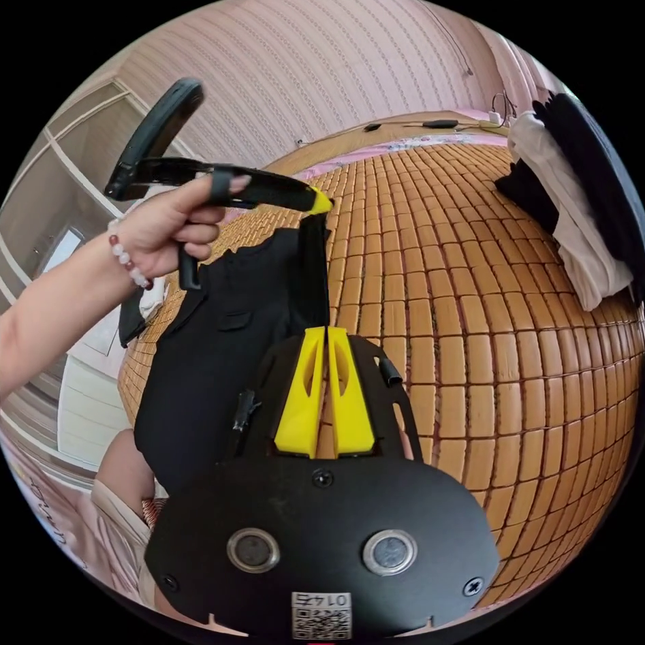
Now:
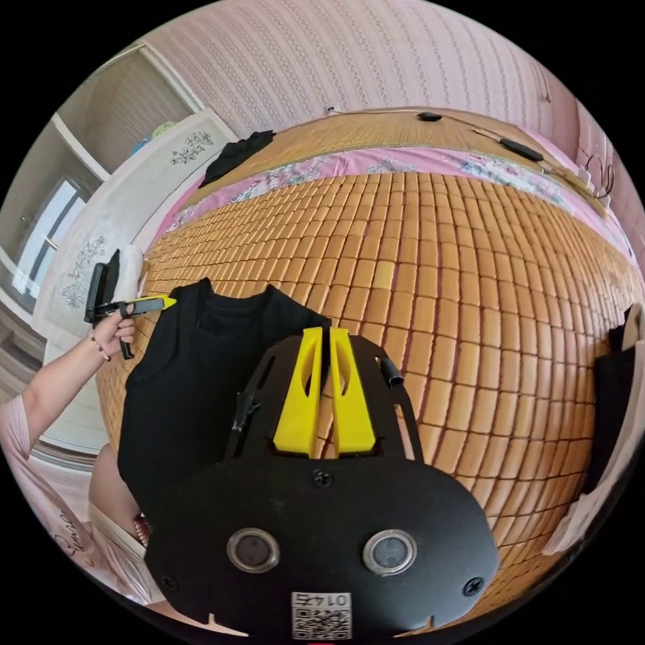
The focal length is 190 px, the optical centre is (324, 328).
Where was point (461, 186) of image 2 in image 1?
[385, 163]
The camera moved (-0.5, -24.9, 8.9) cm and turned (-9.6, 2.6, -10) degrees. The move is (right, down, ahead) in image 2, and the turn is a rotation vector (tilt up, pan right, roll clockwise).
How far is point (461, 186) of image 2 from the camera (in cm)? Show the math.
In image 1: (385, 163)
Lens distortion: too large to triangulate
Depth by eye ~ 22.5 cm
